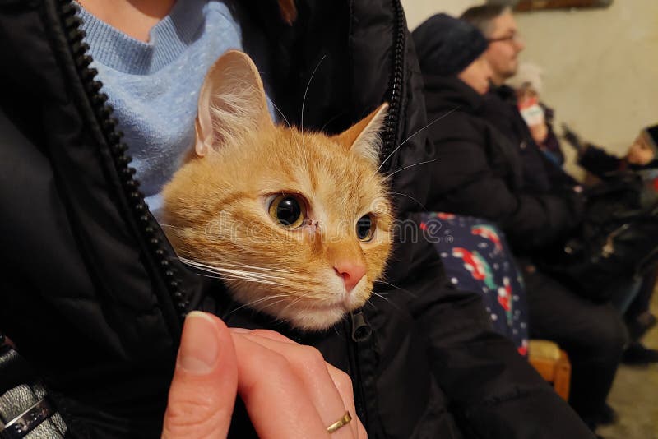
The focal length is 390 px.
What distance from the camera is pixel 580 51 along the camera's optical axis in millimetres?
3256

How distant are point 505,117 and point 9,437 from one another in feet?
7.37

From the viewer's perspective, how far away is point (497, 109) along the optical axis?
2098mm

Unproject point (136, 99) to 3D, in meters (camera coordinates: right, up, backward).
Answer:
(-0.33, 0.20, -0.67)

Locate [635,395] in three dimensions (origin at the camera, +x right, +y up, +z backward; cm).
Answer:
(138, -79, -177)

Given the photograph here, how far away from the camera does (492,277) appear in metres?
1.23

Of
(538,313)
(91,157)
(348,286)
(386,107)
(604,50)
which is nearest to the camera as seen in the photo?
(91,157)

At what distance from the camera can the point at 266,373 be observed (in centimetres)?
40

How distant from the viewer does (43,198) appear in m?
0.40

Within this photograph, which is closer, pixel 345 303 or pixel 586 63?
pixel 345 303

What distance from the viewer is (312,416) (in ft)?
1.31

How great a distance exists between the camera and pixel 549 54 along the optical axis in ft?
11.0

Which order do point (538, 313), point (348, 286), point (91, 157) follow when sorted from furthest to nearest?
point (538, 313) → point (348, 286) → point (91, 157)

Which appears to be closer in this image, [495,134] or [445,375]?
[445,375]

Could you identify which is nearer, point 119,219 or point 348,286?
point 119,219

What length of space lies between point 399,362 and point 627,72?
365 centimetres

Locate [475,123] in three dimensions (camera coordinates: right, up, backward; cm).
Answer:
(63, 41, -167)

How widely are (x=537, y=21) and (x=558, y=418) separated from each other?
357cm

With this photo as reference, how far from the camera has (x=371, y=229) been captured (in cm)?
77

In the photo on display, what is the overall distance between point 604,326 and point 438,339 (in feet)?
3.91

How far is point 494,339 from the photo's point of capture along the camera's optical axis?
0.83 metres

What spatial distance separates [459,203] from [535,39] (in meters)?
2.68

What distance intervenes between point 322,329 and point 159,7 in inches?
26.9
